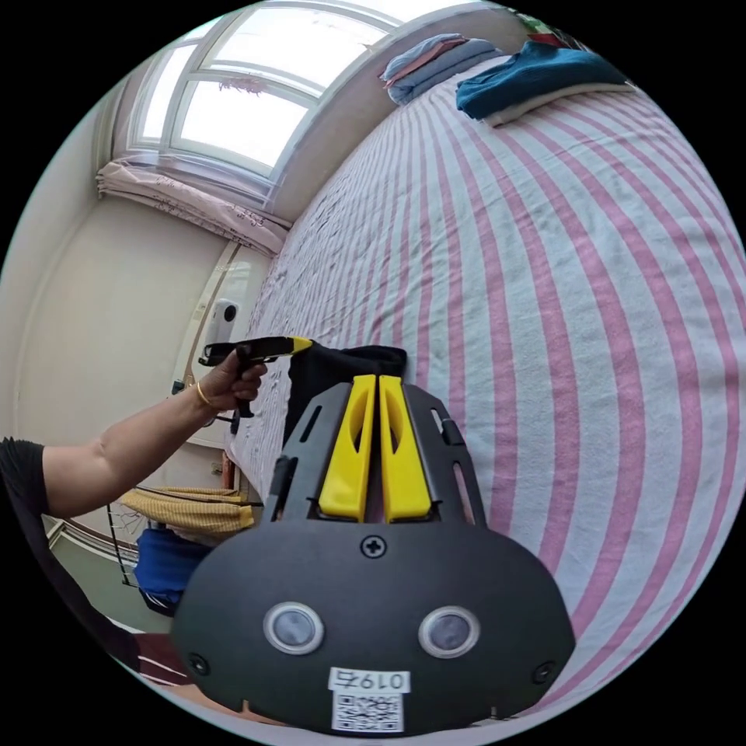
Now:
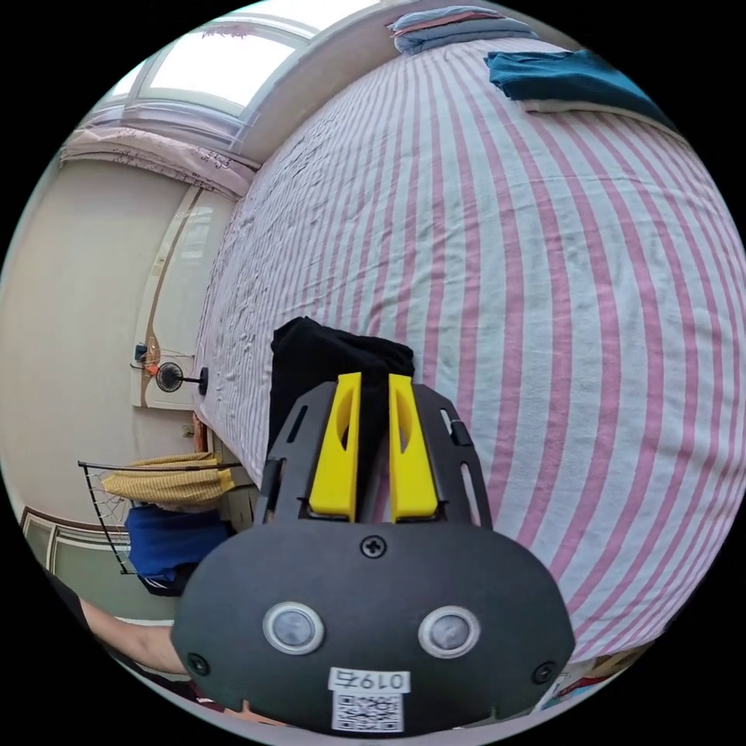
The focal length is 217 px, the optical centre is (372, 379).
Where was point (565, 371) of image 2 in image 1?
[558, 327]
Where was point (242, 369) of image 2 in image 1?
[268, 404]
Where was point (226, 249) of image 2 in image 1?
[263, 301]
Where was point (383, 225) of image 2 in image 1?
[384, 254]
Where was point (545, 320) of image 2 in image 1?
[526, 287]
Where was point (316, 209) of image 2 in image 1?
[334, 254]
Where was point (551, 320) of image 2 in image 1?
[533, 285]
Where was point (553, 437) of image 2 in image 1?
[563, 408]
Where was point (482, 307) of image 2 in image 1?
[465, 294]
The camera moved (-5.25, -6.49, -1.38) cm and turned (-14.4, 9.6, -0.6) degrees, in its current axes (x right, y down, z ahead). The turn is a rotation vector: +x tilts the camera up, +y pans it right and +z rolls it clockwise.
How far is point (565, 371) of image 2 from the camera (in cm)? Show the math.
Match in image 1: (558, 327)
Lens distortion: too large to triangulate
Estimated depth ≈ 15.3 cm
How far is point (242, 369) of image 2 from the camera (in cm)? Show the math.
Match in image 1: (268, 404)
Lens distortion: too large to triangulate
Estimated depth ≈ 81.6 cm
